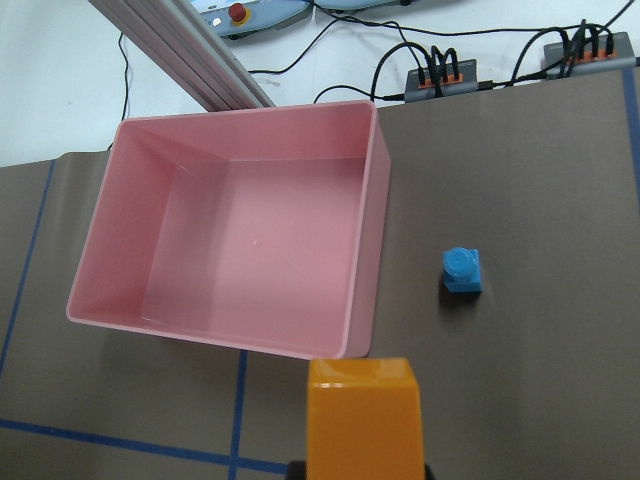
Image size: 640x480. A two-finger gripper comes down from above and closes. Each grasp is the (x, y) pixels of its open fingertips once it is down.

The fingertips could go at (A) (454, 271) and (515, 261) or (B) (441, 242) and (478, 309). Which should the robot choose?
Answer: B

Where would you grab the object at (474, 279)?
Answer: [[433, 273], [491, 269]]

